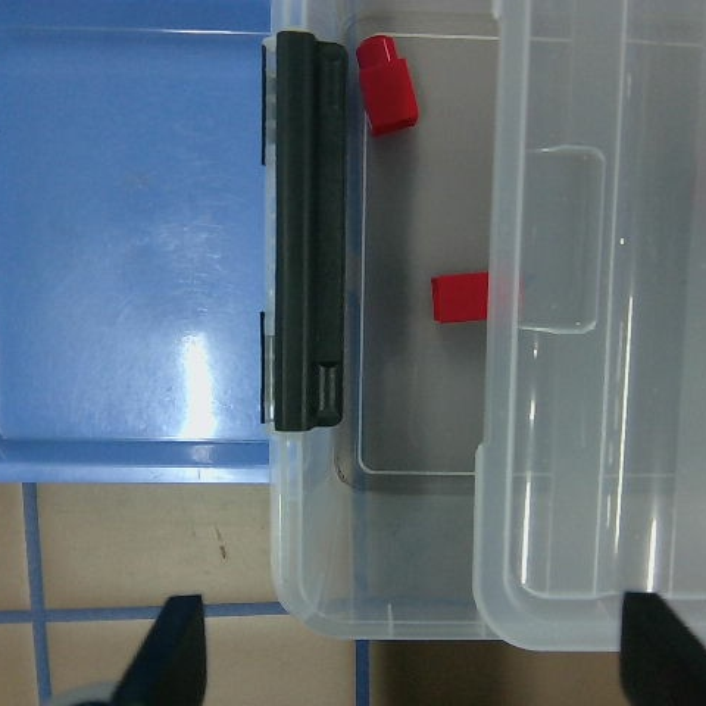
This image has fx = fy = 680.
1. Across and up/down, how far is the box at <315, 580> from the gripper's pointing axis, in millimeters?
left: 37, down: 72
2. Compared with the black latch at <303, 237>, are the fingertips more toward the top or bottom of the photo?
Bottom
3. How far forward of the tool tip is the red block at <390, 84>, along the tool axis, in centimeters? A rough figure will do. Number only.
30
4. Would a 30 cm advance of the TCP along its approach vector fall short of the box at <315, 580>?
No
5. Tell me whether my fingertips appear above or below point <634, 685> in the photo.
Above
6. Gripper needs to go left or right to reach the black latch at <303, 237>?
left
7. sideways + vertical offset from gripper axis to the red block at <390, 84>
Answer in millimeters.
right: 4, up: 201
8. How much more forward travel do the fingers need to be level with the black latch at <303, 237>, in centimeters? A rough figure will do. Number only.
16
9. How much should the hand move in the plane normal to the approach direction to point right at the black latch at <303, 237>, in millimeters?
left: 40, up: 95
